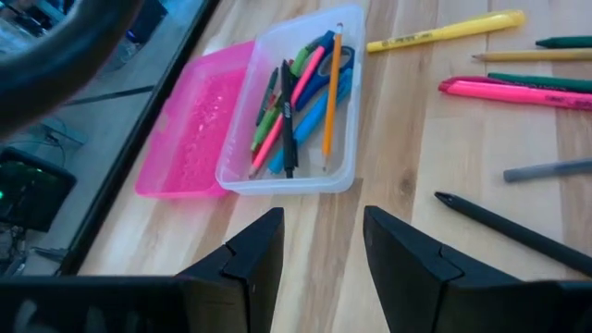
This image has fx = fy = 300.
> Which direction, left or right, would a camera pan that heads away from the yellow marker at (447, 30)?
Left
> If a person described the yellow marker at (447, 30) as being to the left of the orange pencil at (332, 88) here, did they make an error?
Yes
